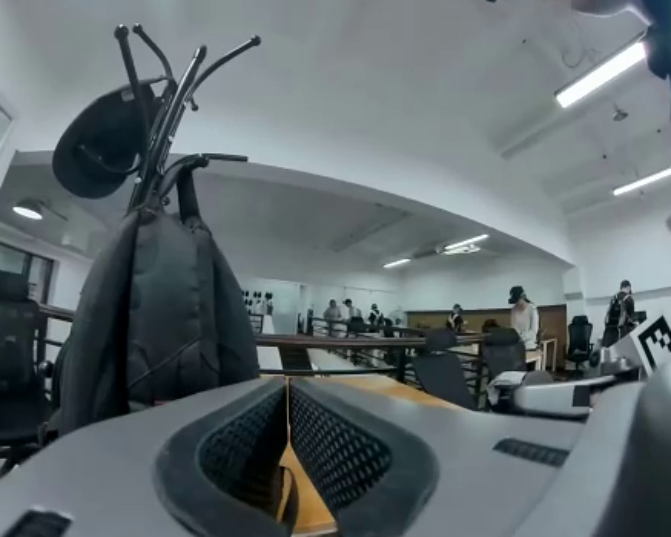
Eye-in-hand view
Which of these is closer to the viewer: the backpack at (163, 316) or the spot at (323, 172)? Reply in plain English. the backpack at (163, 316)
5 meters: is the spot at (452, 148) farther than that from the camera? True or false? false
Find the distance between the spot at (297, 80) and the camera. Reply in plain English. Roughly 1.70 meters from the viewpoint.
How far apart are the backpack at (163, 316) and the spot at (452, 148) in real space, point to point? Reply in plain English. That's roughly 2.92 meters.
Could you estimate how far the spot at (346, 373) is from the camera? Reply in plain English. 1.48 meters.
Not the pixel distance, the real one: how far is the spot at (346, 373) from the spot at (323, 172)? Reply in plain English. Straight line: 1.38 meters.
